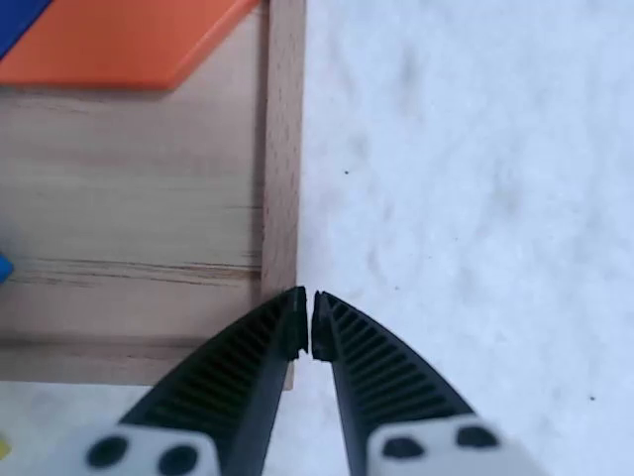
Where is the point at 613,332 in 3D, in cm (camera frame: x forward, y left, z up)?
(13.9, -8.8, -2.9)

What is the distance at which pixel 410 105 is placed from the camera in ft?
0.419

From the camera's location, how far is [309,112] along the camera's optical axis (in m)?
0.128

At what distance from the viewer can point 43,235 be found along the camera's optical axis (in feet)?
0.430

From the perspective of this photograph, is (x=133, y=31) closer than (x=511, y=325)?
Yes

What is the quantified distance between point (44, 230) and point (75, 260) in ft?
0.040

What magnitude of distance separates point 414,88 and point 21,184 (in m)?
0.116

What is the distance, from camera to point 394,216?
13.3cm

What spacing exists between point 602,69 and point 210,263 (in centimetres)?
12.6

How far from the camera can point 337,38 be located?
12.4 cm

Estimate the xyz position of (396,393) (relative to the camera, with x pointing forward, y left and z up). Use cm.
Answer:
(8.8, -1.3, -3.0)

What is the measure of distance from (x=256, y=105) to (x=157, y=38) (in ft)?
0.097

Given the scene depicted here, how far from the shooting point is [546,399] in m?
0.142

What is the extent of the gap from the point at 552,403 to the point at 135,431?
0.125 meters

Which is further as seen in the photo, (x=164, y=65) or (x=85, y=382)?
(x=85, y=382)

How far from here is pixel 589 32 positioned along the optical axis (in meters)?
0.125

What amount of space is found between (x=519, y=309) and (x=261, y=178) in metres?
0.088

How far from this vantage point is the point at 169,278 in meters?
0.134

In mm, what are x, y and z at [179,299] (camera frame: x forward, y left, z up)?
(135, 45, -19)

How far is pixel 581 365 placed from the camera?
141 mm
